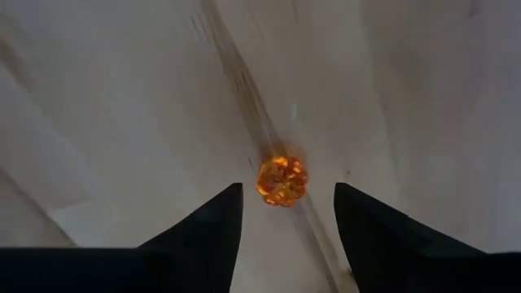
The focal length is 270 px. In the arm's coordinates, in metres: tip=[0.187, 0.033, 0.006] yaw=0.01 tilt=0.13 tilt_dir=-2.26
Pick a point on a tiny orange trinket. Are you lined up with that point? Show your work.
Tiny orange trinket: pixel (282, 174)
Where the gripper would land: (288, 179)
Offset right in the picture ≈ -0.002 m
Offset up in the picture ≈ 0.002 m
Picture right, in the arm's axes = (cos(yaw), sin(yaw)) = (cos(0.01), sin(0.01)) = (1.000, 0.010)
Picture up, in the arm's axes = (-sin(yaw), cos(yaw)) = (-0.010, 1.000)
Move = offset right × picture right + offset up × picture up = -0.002 × (1.000, 0.010) + 0.002 × (-0.010, 1.000) = (-0.002, 0.002) m
New position = tip + move = (0.187, 0.033) + (-0.002, 0.002) = (0.185, 0.035) m
Distance to move = √((-0.002)² + 0.002²) = 0.003 m
Lined up (within 0.02 m)? 0.003 < 0.02, so yes
